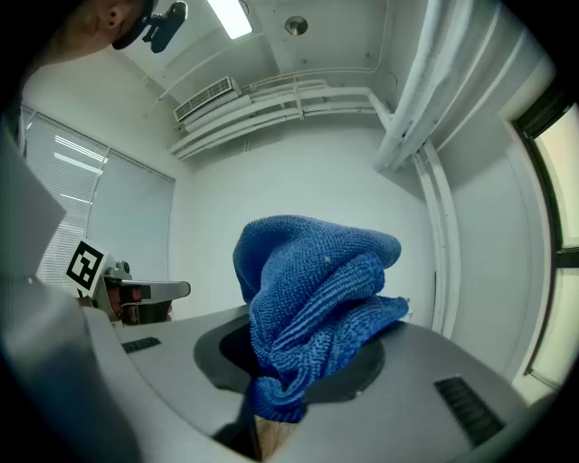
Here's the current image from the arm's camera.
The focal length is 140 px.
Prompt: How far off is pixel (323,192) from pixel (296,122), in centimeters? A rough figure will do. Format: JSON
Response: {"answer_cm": 121}

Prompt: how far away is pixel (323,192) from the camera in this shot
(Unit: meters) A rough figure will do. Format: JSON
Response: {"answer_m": 1.45}

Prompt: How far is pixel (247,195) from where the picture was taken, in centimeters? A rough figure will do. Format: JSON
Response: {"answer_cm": 165}

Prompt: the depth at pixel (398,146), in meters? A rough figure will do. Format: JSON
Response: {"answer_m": 1.01}

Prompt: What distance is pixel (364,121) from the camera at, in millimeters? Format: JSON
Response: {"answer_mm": 1455}

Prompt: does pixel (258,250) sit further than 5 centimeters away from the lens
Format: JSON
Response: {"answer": true}

